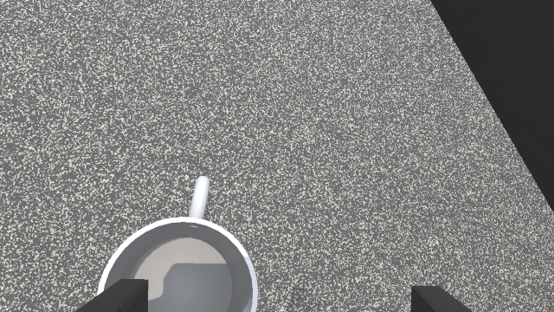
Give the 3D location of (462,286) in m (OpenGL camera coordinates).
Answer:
(0.179, -0.125, -0.378)

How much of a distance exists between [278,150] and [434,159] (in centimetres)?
16.7

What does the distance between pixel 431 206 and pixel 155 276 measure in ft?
0.882

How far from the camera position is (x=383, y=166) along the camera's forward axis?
0.395m

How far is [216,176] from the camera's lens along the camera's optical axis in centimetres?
35.4

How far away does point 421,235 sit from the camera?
1.259 ft

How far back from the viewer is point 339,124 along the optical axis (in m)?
0.398

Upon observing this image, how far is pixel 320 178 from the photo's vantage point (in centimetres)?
37.7

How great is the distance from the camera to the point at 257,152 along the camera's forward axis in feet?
1.212

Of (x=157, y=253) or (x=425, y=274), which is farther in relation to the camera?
(x=425, y=274)

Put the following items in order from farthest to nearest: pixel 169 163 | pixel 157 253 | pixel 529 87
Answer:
1. pixel 529 87
2. pixel 169 163
3. pixel 157 253

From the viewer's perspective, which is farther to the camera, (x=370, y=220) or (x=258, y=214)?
(x=370, y=220)

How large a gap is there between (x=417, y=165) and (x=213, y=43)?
0.241 metres

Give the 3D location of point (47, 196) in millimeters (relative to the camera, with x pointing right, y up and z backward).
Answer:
(-186, -33, -318)

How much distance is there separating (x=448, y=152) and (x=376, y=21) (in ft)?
0.549

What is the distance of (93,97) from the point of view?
1.146 feet

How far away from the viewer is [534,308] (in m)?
0.389
